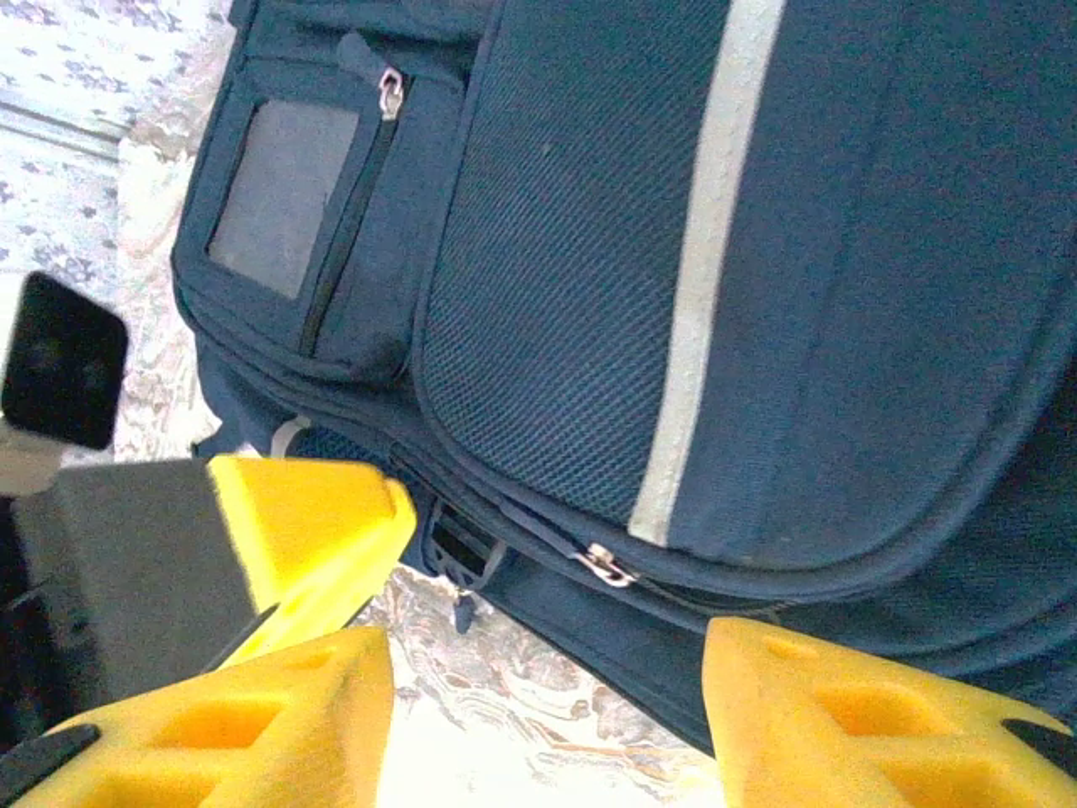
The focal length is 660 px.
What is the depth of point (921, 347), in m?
0.112
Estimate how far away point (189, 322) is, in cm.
30.4
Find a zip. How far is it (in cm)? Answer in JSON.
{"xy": [394, 83], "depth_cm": 22.6}
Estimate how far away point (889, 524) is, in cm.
11.6
